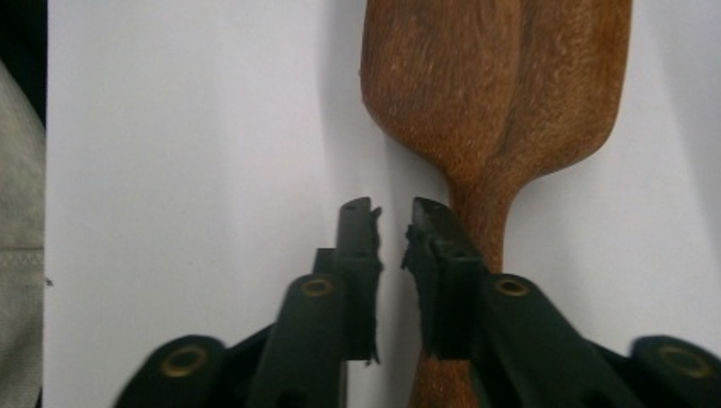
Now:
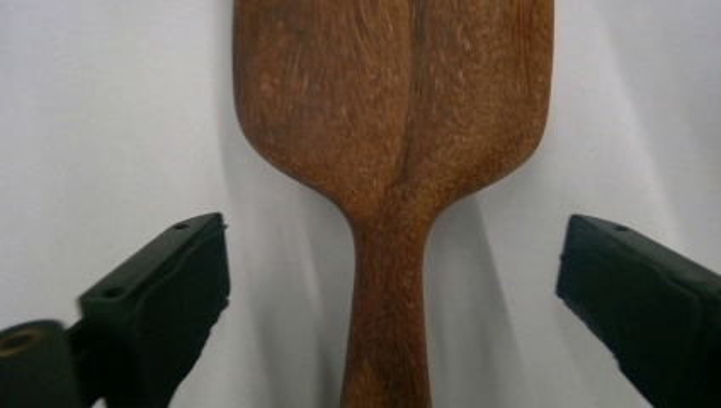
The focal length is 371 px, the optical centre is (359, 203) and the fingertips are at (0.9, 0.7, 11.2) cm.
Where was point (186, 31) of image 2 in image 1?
[297, 18]
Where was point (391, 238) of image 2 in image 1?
[486, 201]
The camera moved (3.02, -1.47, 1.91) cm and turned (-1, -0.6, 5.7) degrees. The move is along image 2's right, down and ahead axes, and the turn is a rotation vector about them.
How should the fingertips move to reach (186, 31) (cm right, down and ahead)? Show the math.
Match in image 1: (297, 18)
Lens distortion: small
With the camera's turn undone = (297, 18) rotated by (1, 0.6, -5.7) degrees = (282, 17)
Shift in x = 282 − 186 = 96 px
Pixels from centre = 282 − 359 = -77 px
Depth = (focal length × move right − pixels from centre × move ahead) / shift = (371 × 3.02 − (-77) × 1.91) / 96 = (1120.42 − (-147.07)) / 96 = 1267.49 / 96 = 13.2 cm
Right of the camera = (x − centre x) × depth / focal length = (186 − 359) × 13.2 / 371 = -6.2 cm
Down from the camera = (y − centre y) × depth / focal length = (31 − 203) × 13.2 / 371 = -6.1 cm
From the fingertips = (right, down, depth) − fingertips = (-6.2, -6.1, 13.2) − (0.9, 0.7, 11.2) = (-7.1, -6.8, 2.0) cm
Between the fingers? no
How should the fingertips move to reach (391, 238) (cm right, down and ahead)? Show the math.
Match in image 1: (486, 201)
Lens distortion: small
With the camera's turn undone = (486, 201) rotated by (1, 0.6, -5.7) degrees = (489, 182)
Shift in x = 489 − 391 = 98 px
Pixels from centre = 489 − 359 = 130 px
Depth = (focal length × move right − pixels from centre × move ahead) / shift = (371 × 3.02 − 130 × 1.91) / 98 = (1120.42 − 248.3) / 98 = 872.12 / 98 = 8.9 cm
Right of the camera = (x − centre x) × depth / focal length = (391 − 359) × 8.9 / 371 = 0.8 cm
Down from the camera = (y − centre y) × depth / focal length = (238 − 203) × 8.9 / 371 = 0.8 cm
From the fingertips = (right, down, depth) − fingertips = (0.8, 0.8, 8.9) − (0.9, 0.7, 11.2) = (-0.1, 0.1, -2.3) cm
Between the fingers? yes
